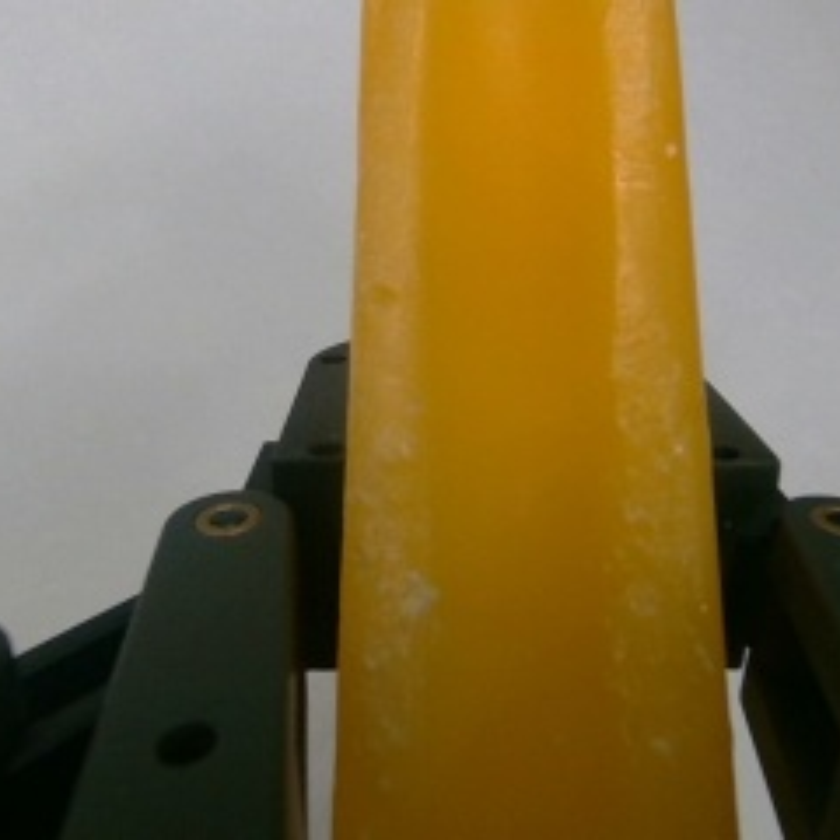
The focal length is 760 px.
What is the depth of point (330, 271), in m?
0.225
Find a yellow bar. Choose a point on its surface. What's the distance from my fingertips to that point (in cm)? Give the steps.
Where the fingertips would meet: at (478, 387), depth ≈ 10.8 cm
Yellow bar: at (533, 705), depth ≈ 6.7 cm
Ahead = object depth − fingertip depth = 6.7 − 10.8 = -4.1 cm
Right of the fingertips ≈ 0.3 cm
Down from the fingertips ≈ 3.0 cm
Straight-line distance = √(ahead² + right² + down²) = √((-4.1)² + 0.3² + 3.0²) = 5.1 cm
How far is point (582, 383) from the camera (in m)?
0.073
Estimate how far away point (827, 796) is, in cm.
6.7
